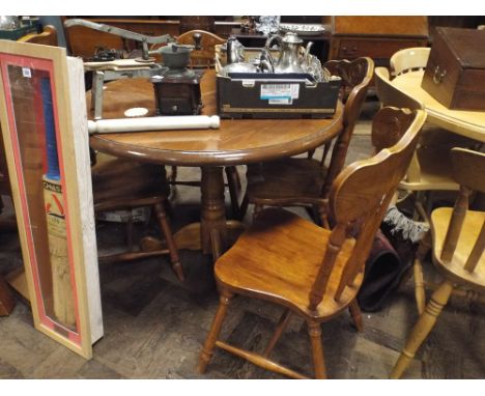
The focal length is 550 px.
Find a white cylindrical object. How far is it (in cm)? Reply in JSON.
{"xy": [154, 123], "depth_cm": 192.9}
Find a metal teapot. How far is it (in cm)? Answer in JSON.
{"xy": [289, 53], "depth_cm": 210.1}
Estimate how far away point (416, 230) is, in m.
2.480
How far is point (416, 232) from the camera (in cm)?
247.2
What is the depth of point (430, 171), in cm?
245.1
